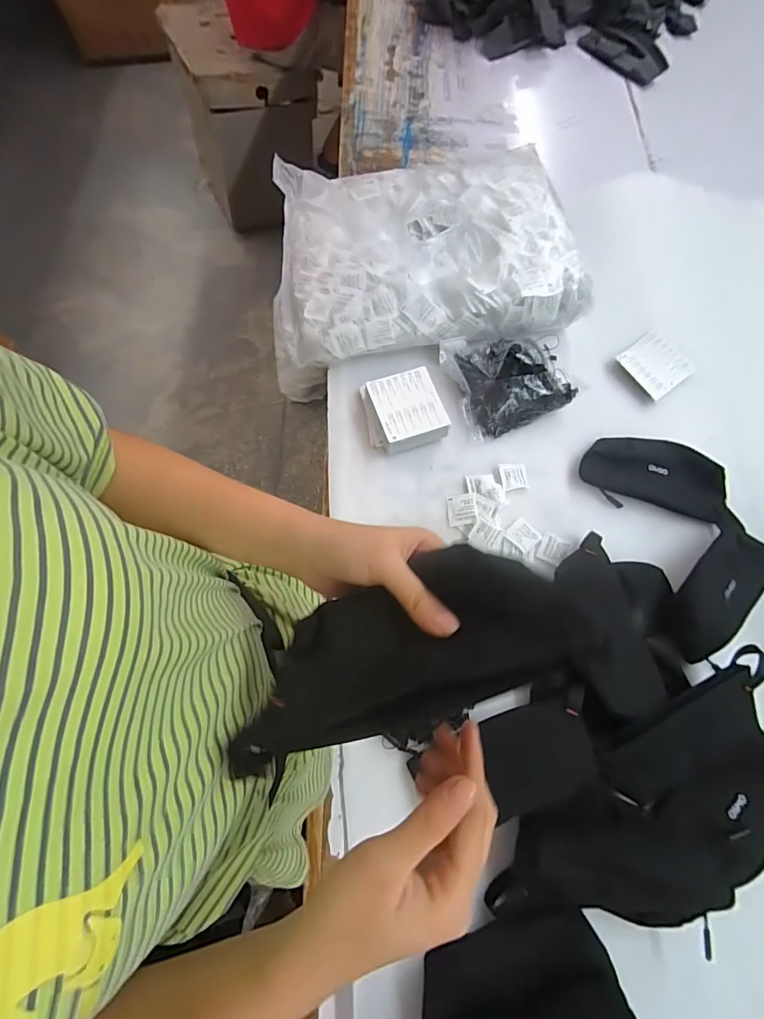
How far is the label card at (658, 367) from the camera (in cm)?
69.1
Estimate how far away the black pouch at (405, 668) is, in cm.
25.3
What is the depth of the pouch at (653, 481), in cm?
61.6
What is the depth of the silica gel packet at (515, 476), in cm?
62.0
